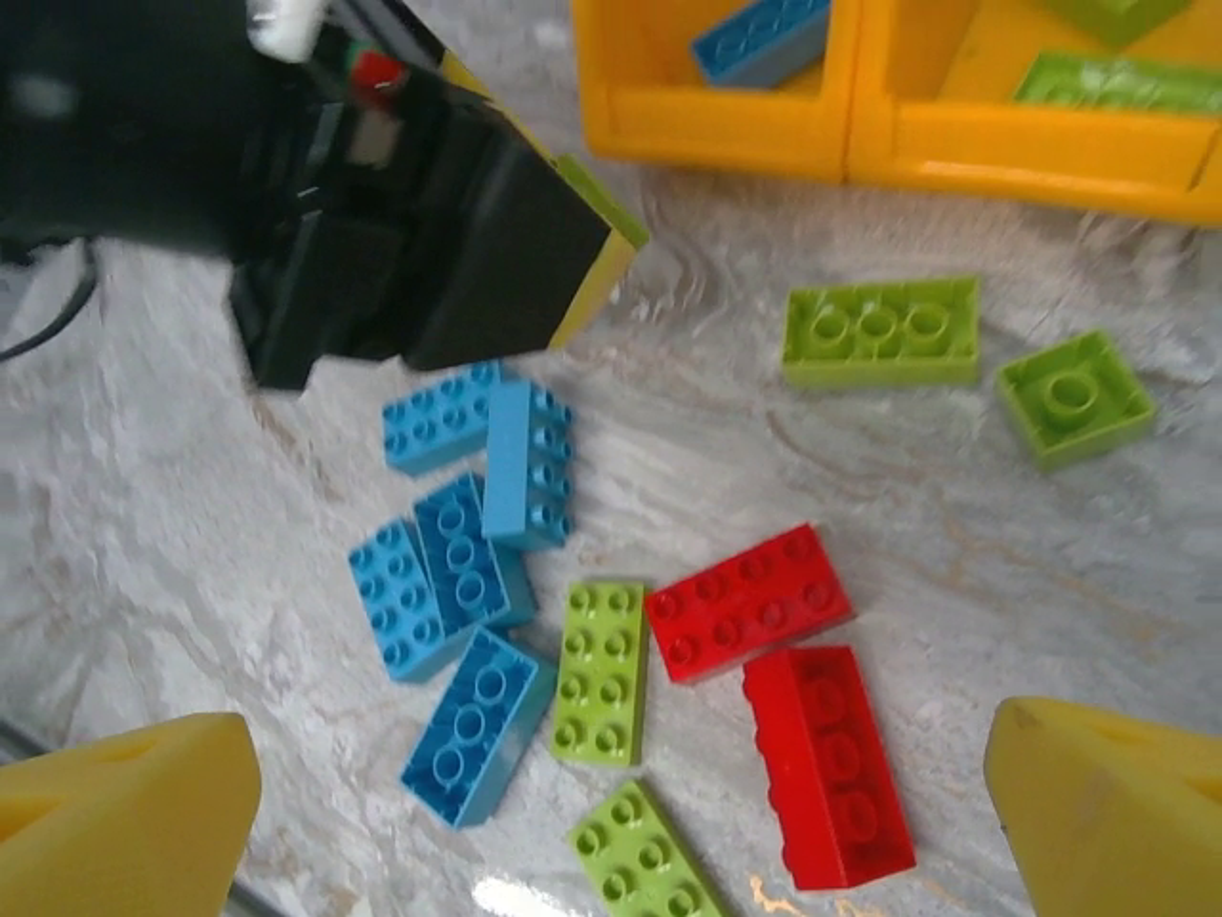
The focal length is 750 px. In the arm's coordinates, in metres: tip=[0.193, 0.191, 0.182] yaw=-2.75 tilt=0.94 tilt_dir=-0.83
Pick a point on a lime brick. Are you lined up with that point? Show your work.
Lime brick: at (600, 688)
Spot straight below the gripper: (834, 763)
Error right in the picture ≈ -0.080 m
Error up in the picture ≈ 0.028 m
Picture right, in the arm's axes = (cos(yaw), sin(yaw)) = (cos(-2.75), sin(-2.75)) = (-0.924, -0.382)
Picture up, in the arm's axes = (-sin(yaw), cos(yaw)) = (0.382, -0.924)
Move = error right × picture right + error up × picture up = -0.080 × (-0.924, -0.382) + 0.028 × (0.382, -0.924) = (0.085, 0.005) m
New position = tip + move = (0.193, 0.191) + (0.085, 0.005) = (0.278, 0.196) m
Length of the move = √(0.085² + 0.005²) = 0.085 m
Lined up (within 0.02 m)? 0.085 ≥ 0.02, so no
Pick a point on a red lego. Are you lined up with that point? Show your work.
Red lego: at (833, 797)
Spot straight below the gripper: (834, 763)
Error right in the picture ≈ -0.002 m
Error up in the picture ≈ -0.009 m
Picture right, in the arm's axes = (cos(yaw), sin(yaw)) = (cos(-2.75), sin(-2.75)) = (-0.924, -0.382)
Picture up, in the arm's axes = (-sin(yaw), cos(yaw)) = (0.382, -0.924)
Move = error right × picture right + error up × picture up = -0.002 × (-0.924, -0.382) + (-0.009) × (0.382, -0.924) = (-0.002, 0.009) m
New position = tip + move = (0.193, 0.191) + (-0.002, 0.009) = (0.191, 0.200) m
Length of the move = √((-0.002)² + 0.009²) = 0.009 m
Lined up (within 0.02 m)? 0.009 < 0.02, so yes
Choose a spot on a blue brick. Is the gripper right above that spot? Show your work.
Blue brick: at (472, 744)
Spot straight below the gripper: (834, 763)
Error right in the picture ≈ -0.129 m
Error up in the picture ≈ 0.011 m
Picture right, in the arm's axes = (cos(yaw), sin(yaw)) = (cos(-2.75), sin(-2.75)) = (-0.924, -0.382)
Picture up, in the arm's axes = (-sin(yaw), cos(yaw)) = (0.382, -0.924)
Move = error right × picture right + error up × picture up = -0.129 × (-0.924, -0.382) + 0.011 × (0.382, -0.924) = (0.123, 0.039) m
New position = tip + move = (0.193, 0.191) + (0.123, 0.039) = (0.316, 0.230) m
Length of the move = √(0.123² + 0.039²) = 0.129 m
Lined up (within 0.02 m)? 0.129 ≥ 0.02, so no
